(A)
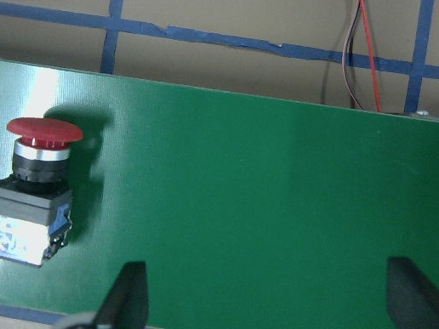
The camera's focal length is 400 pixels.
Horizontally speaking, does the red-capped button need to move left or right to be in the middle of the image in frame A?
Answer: Right
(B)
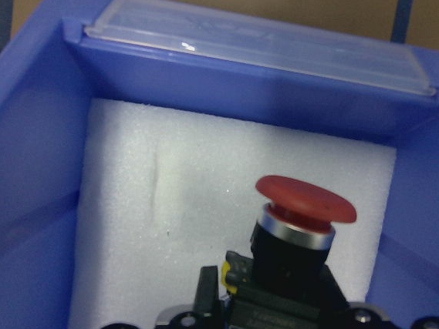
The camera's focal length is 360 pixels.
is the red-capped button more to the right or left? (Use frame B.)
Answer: Right
